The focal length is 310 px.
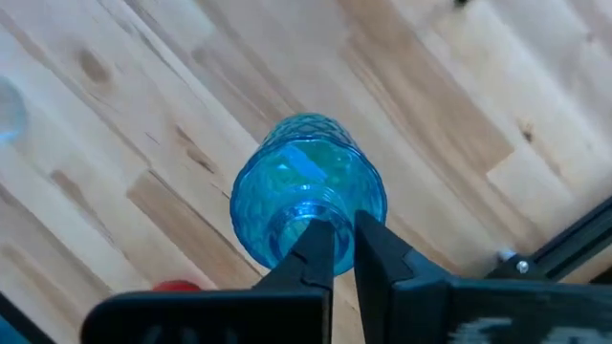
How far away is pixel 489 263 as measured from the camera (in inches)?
11.39

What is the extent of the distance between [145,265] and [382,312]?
1.031 feet

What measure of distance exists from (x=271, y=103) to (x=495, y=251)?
249 millimetres

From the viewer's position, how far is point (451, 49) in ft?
0.857

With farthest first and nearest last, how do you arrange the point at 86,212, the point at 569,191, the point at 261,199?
the point at 86,212, the point at 569,191, the point at 261,199

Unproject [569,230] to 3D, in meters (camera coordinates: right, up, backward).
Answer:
(0.233, -0.054, -0.277)

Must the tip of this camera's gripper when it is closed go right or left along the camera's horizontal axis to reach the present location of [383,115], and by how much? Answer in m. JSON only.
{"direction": "right", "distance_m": 0.053}

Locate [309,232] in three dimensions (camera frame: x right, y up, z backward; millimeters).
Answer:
(-1, -17, -85)

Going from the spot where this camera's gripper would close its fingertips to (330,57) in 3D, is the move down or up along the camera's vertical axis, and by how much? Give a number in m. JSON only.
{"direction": "up", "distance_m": 0.117}

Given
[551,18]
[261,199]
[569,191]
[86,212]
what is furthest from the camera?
[86,212]

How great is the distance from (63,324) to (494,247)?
45.0 cm

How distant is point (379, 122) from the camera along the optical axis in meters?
0.275

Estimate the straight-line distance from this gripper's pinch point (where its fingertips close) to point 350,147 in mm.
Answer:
28

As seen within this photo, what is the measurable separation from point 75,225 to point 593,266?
1.610 feet

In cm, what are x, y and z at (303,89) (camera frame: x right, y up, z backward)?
(-0.7, 7.3, -27.4)

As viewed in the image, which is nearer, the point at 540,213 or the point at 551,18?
the point at 551,18

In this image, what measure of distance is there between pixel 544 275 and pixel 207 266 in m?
0.306

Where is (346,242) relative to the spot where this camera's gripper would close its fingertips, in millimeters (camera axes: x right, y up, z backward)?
(0, -3, 16)

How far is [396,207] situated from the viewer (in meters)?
0.286

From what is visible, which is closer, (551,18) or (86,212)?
(551,18)

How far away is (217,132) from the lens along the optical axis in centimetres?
28.5

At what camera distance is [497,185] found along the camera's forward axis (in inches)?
10.91

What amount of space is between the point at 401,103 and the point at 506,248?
168 mm

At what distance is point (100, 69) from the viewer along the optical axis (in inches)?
11.13

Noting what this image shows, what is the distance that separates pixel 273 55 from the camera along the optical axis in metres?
0.271

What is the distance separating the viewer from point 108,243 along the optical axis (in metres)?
0.311

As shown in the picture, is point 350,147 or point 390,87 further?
point 390,87
